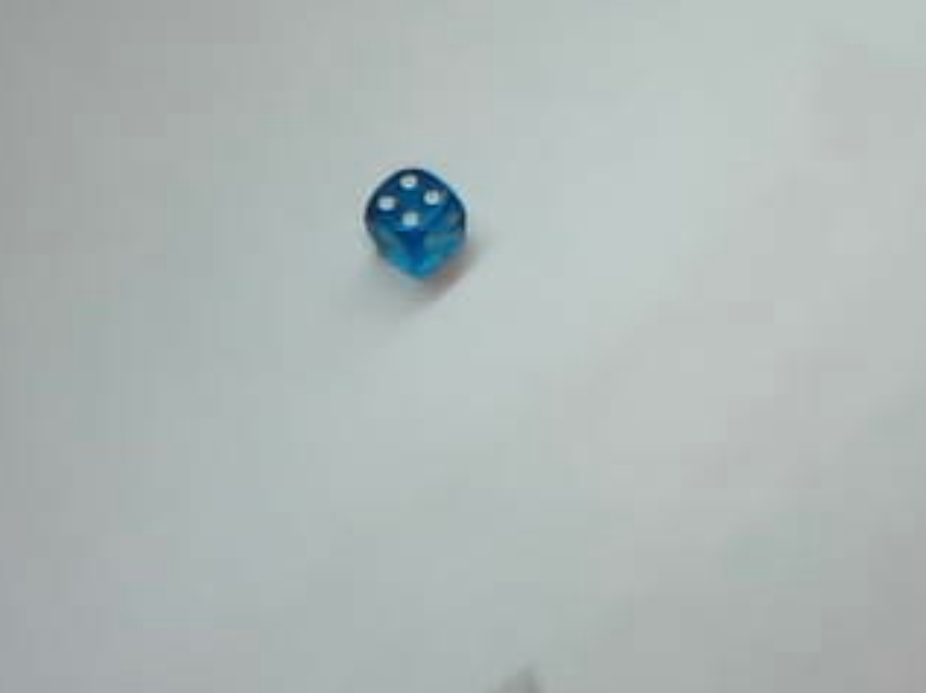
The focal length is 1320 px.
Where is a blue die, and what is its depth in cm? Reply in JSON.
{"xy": [416, 214], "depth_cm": 19.9}
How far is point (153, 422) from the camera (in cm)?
19.4
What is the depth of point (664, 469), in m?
0.19
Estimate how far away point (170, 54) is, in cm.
23.1
